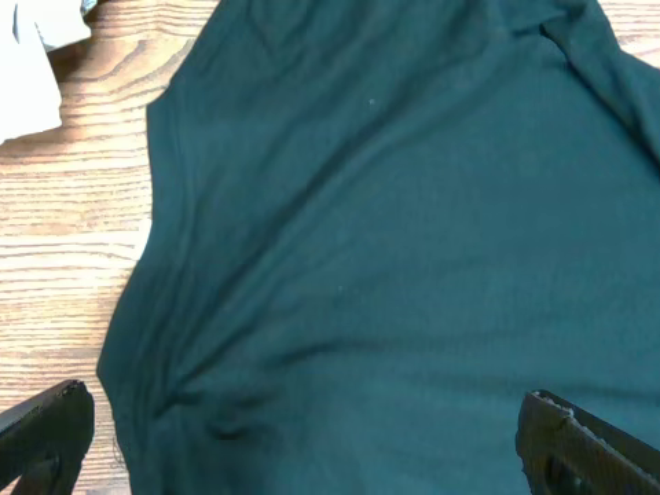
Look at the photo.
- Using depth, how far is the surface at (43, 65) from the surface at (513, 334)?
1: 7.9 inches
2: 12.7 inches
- 2
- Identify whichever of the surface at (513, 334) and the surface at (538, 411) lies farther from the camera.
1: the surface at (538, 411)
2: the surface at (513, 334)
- 2
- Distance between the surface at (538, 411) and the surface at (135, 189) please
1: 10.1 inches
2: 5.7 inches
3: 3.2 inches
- 1
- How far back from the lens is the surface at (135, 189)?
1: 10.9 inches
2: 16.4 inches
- 1
